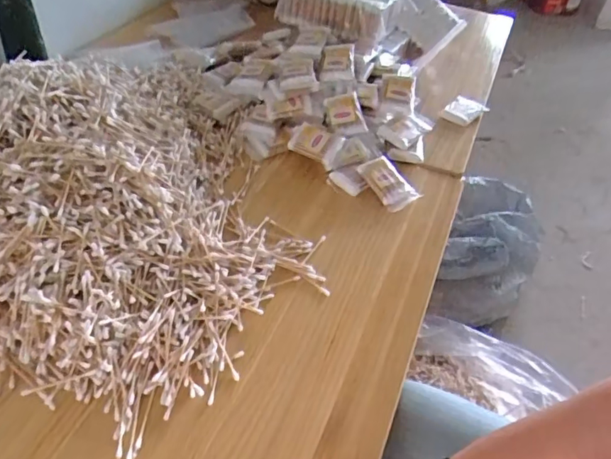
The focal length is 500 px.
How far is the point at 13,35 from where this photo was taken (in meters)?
0.851

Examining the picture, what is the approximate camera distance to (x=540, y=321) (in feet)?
4.558

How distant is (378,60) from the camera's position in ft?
3.229

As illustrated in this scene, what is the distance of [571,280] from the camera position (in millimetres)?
1431

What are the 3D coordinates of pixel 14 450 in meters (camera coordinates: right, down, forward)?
(-0.285, 0.216, 0.488)

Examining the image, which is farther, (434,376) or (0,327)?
(434,376)

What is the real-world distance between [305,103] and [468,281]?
27.60 inches

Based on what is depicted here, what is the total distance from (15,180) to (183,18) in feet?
2.774

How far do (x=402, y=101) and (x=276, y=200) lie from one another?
0.328m

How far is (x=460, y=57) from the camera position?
1.236 m

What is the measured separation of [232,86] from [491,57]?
75.0 centimetres

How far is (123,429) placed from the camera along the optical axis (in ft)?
1.612

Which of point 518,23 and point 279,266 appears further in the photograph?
point 518,23

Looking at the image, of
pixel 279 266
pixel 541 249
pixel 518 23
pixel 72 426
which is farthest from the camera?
pixel 518 23

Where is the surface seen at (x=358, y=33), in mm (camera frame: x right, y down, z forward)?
(109, -406, 1032)

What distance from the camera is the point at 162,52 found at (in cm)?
103.4

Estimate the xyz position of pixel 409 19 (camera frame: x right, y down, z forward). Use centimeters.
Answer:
(23.3, -46.8, 111.3)

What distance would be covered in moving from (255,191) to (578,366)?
106.8cm

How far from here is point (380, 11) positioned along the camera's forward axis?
39.42 inches

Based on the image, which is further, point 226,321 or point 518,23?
point 518,23

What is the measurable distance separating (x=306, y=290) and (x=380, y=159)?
289 mm

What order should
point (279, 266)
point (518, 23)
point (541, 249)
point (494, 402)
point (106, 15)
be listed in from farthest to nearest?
point (518, 23) → point (541, 249) → point (106, 15) → point (494, 402) → point (279, 266)

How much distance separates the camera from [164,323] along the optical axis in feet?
1.862
